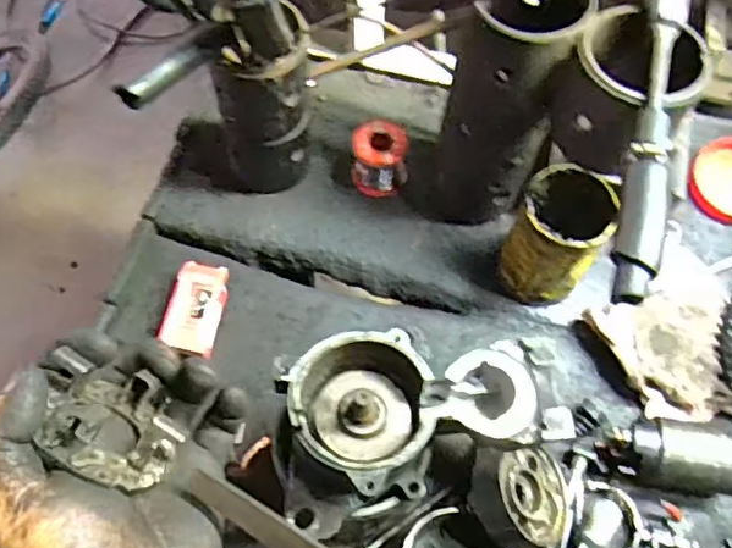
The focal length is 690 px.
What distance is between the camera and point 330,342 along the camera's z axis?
42.9cm

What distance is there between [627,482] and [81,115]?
1.491 metres

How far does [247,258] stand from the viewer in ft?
2.157

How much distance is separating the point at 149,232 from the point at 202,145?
0.329ft

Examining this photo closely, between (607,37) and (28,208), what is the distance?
142.2 centimetres

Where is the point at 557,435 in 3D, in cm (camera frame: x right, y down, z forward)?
(11.5, 9.7, 40.7)

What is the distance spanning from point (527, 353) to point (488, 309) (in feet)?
0.663

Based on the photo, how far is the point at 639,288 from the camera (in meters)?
0.388

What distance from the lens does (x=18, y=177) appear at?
154.6 centimetres

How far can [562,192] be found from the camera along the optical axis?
55.9 centimetres

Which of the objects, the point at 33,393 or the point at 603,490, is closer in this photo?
the point at 33,393

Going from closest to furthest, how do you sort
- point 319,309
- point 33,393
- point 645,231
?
point 33,393 < point 645,231 < point 319,309

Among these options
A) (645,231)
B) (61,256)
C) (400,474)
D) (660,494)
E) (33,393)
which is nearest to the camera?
(33,393)

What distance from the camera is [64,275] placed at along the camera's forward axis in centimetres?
132.8

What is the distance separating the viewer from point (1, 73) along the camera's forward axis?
187.0cm

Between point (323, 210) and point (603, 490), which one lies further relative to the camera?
point (323, 210)

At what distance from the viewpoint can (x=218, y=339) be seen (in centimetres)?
59.7

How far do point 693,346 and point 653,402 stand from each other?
0.201 ft

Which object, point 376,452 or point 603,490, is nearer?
point 376,452

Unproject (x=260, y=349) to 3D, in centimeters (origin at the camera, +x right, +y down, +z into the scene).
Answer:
(-9.2, 6.7, 59.8)

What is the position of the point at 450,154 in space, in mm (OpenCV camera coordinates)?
(72, -101, 592)

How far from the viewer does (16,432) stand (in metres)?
0.256

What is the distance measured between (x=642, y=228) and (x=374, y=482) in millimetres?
213
